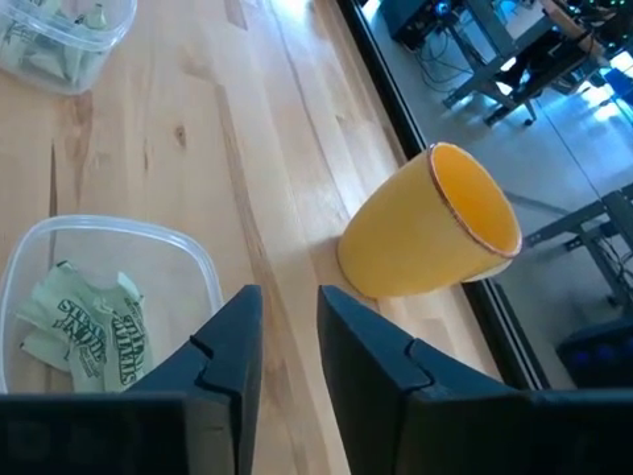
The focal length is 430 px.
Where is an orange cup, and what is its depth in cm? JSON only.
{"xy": [433, 235], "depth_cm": 25.4}
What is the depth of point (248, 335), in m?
0.077
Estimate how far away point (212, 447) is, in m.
0.037
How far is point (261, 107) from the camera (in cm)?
37.4
